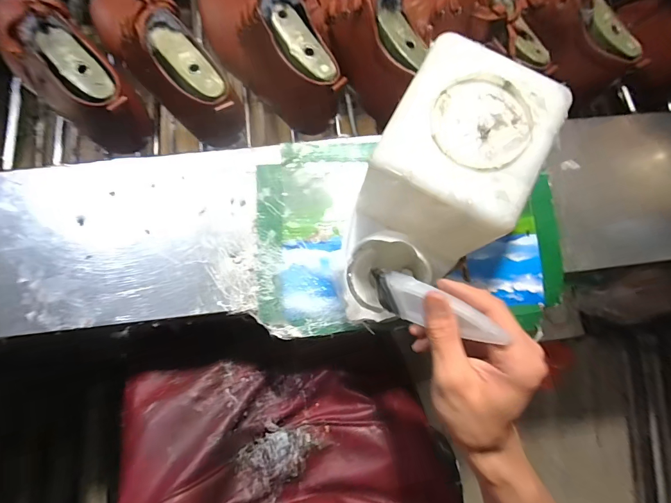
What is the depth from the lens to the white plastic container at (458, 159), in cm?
35.6
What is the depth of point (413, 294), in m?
0.295
